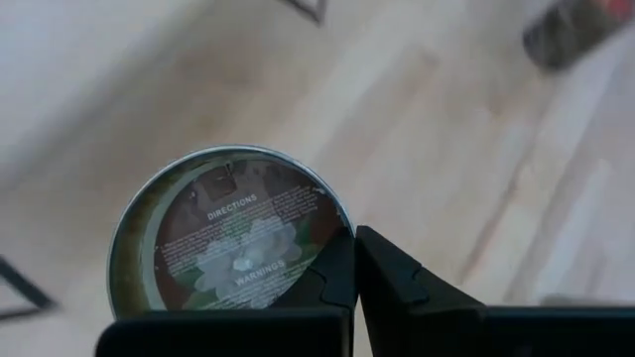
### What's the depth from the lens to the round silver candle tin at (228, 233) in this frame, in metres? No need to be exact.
Maybe 0.12 m.

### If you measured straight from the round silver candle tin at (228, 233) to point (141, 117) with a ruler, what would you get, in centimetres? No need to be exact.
Straight line: 26 cm.

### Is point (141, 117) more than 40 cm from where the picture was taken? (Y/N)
N.

